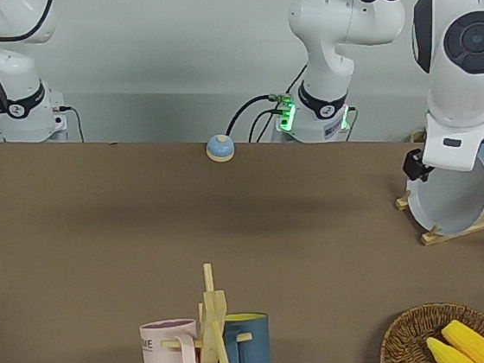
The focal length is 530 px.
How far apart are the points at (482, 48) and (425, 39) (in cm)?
8.9
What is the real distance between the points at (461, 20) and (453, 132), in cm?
16.1
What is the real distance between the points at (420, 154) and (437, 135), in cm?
10.3
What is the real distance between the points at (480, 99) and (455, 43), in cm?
8.1
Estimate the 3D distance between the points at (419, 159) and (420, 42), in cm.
20.5
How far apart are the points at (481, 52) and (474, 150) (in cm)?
15.7
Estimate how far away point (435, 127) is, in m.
0.726
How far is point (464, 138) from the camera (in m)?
0.710
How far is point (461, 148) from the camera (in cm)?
71.1
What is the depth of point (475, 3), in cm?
62.2
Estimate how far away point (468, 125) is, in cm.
69.7
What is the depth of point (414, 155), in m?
0.826
